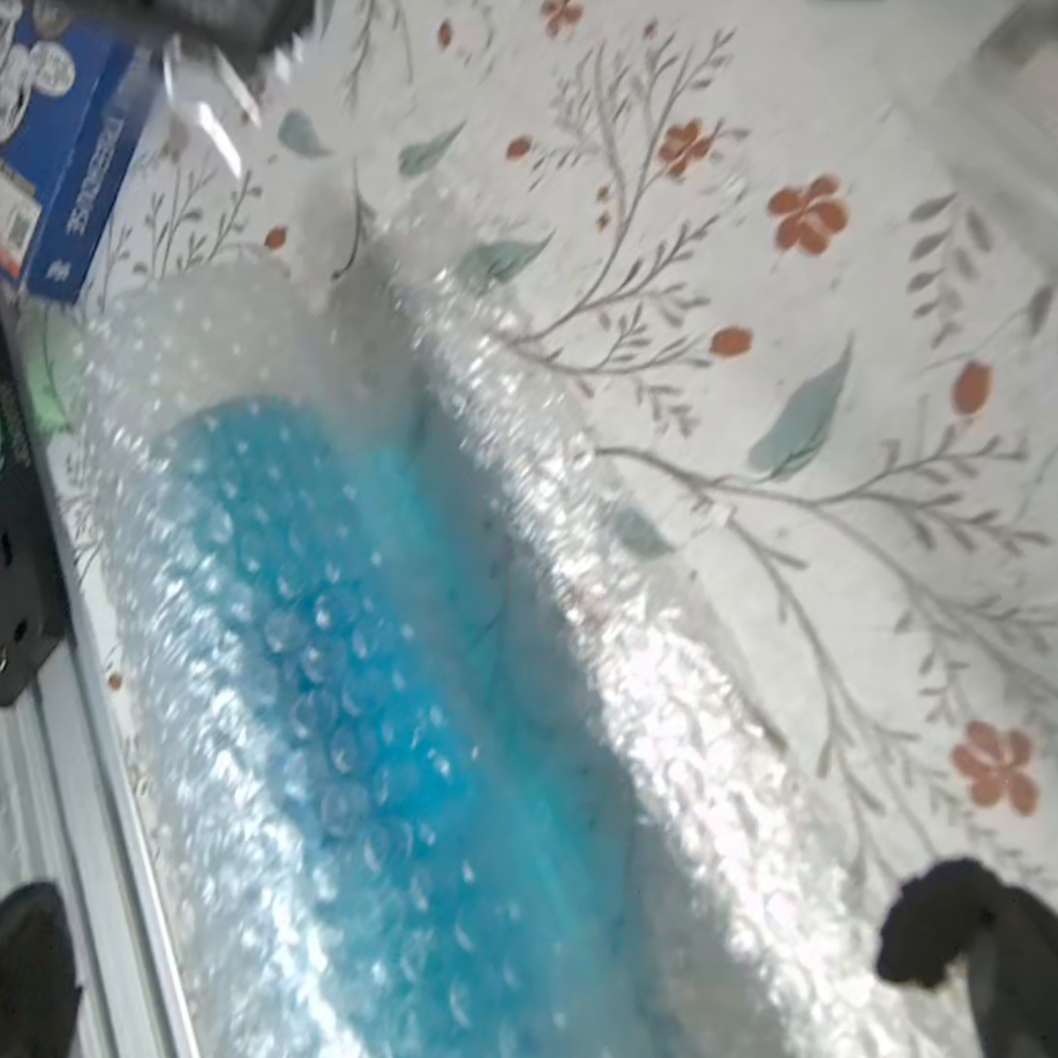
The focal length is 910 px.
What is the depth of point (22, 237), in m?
0.36
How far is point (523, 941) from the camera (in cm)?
17.5
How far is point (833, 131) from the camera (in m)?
0.19
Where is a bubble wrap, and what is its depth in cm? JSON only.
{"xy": [547, 1015], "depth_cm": 16.9}
